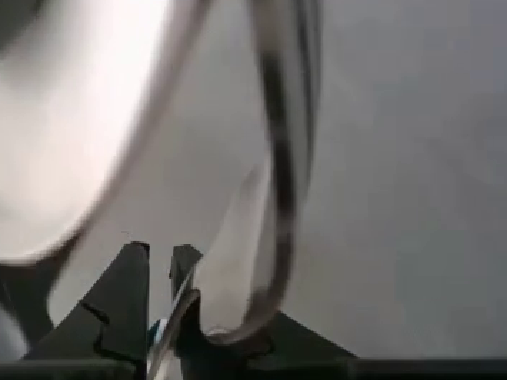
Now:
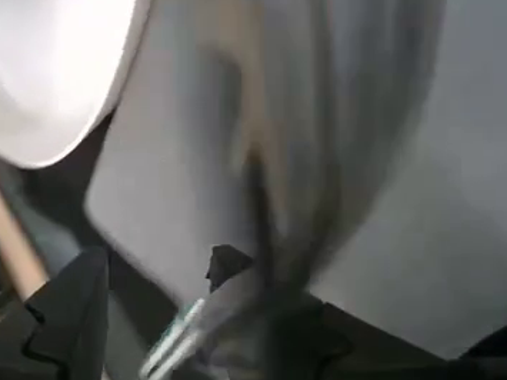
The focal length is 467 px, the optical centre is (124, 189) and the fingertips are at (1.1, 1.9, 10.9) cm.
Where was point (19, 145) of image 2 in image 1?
out of view
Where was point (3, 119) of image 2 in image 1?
out of view
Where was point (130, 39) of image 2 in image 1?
[118, 159]
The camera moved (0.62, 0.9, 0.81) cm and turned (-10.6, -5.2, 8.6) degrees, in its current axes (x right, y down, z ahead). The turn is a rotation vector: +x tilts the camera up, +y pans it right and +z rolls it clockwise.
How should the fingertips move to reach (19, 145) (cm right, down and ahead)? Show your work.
Match in image 1: out of view, so can't triangulate
Depth ≈ 23.7 cm
Right of the camera = (x - centre x) · depth / focal length = (19 - 124) · 23.7 / 467 = -5.3 cm
Down from the camera = (y - centre y) · depth / focal length = (145 - 189) · 23.7 / 467 = -2.2 cm
Offset = (right, down, depth) - fingertips = (-5.3, -2.2, 23.7) - (1.1, 1.9, 10.9) = (-6.4, -4.1, 12.8) cm
If I closed now, would that point be between the fingertips? no
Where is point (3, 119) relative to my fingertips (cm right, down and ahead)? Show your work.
Match in image 1: out of view, so can't triangulate
Depth ≈ 25.6 cm
Right of the camera = (x - centre x) · depth / focal length = (3 - 124) · 25.6 / 467 = -6.6 cm
Down from the camera = (y - centre y) · depth / focal length = (119 - 189) · 25.6 / 467 = -3.8 cm
Offset = (right, down, depth) - fingertips = (-6.6, -3.8, 25.6) - (1.1, 1.9, 10.9) = (-7.7, -5.7, 14.7) cm
If I closed now, would that point be between the fingertips? no
